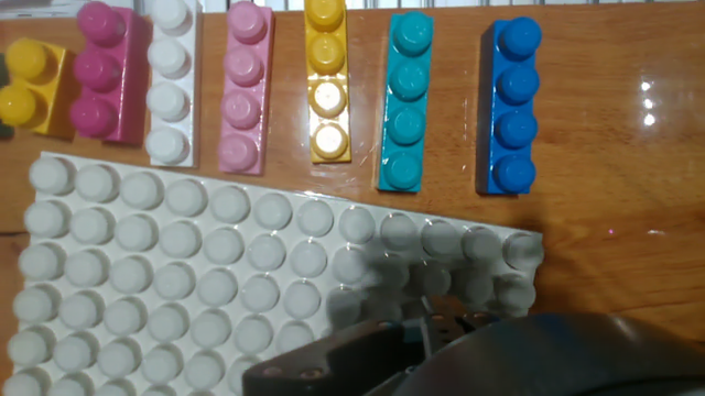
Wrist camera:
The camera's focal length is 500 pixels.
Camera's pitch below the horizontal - 88°
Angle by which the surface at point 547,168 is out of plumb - 90°
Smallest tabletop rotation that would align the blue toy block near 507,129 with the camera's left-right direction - 88°
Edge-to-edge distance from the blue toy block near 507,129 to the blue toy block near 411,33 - 4 cm
